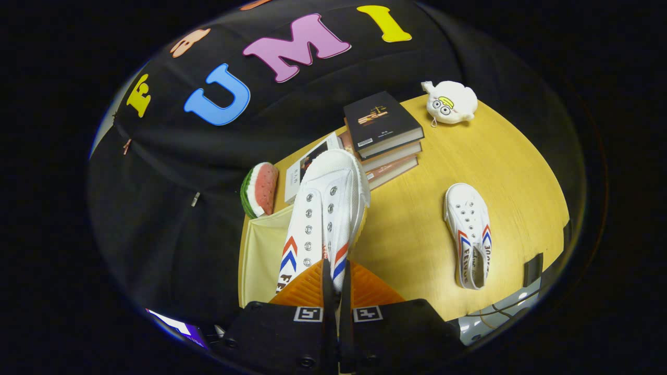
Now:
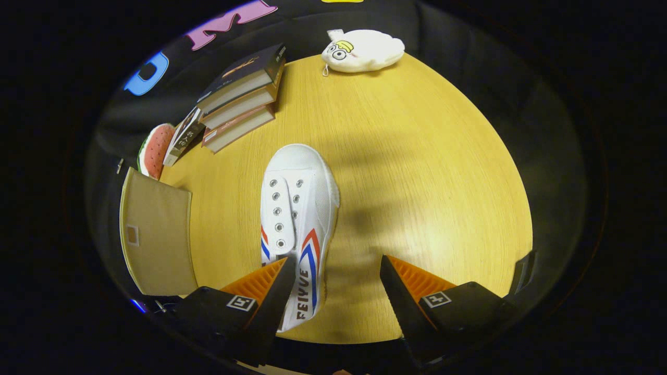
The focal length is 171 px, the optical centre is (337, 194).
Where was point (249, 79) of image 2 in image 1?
[407, 134]
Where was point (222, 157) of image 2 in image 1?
[379, 195]
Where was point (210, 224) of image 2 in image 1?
[382, 249]
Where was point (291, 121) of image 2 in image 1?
[432, 167]
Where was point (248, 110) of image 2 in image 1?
[401, 158]
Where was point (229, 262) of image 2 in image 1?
[408, 275]
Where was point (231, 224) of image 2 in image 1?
[409, 245]
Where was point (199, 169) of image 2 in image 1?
hidden
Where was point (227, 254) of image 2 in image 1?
[406, 269]
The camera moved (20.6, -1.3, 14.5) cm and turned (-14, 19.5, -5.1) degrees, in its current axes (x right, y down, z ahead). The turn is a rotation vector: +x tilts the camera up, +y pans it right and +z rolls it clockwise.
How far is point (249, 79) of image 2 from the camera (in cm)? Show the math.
Same point in image 1: (407, 134)
Lens distortion: too large to triangulate
Estimated depth ≈ 19.2 cm
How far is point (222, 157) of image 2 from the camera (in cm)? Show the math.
Same point in image 1: (379, 195)
Lens distortion: too large to triangulate
Estimated depth ≈ 29.6 cm
